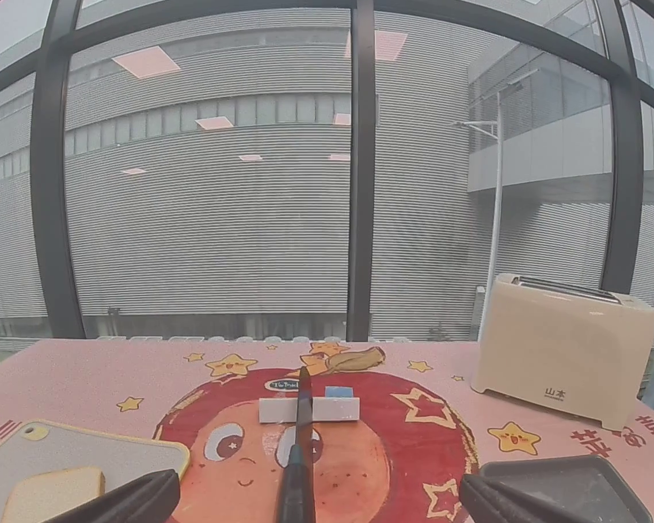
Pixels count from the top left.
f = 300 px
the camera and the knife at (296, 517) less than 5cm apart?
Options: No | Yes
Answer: No
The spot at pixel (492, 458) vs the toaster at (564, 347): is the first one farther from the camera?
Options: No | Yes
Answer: No
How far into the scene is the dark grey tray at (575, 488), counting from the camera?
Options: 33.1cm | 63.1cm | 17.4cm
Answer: 17.4cm
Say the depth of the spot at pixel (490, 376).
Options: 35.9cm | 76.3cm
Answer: 35.9cm
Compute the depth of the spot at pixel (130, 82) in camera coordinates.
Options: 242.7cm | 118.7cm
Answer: 118.7cm
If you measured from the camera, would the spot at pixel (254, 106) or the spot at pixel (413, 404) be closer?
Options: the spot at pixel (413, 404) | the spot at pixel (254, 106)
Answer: the spot at pixel (413, 404)
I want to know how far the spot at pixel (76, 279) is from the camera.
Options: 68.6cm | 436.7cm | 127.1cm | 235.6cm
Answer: 127.1cm
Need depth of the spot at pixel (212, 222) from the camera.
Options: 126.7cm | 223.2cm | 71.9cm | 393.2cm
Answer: 126.7cm
